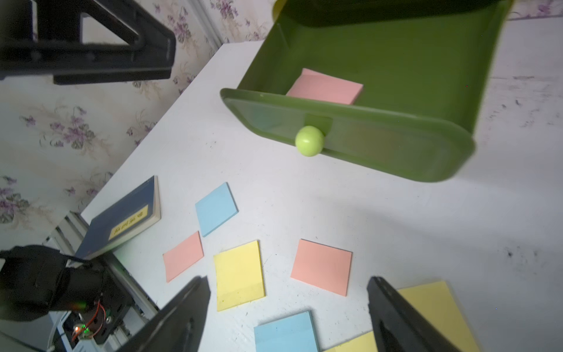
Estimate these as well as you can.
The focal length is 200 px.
Q1. If a scanner read the photo column by column starting from the left, which would it reach first: the light blue sticky note located at (215, 208) or the pink sticky note located at (321, 265)?
A1. the light blue sticky note

Q2. Which way do you tap the pink sticky note located at (321, 265), right or left in this view, to close the gap between it and the light blue sticky note located at (215, 208)?
A2. left

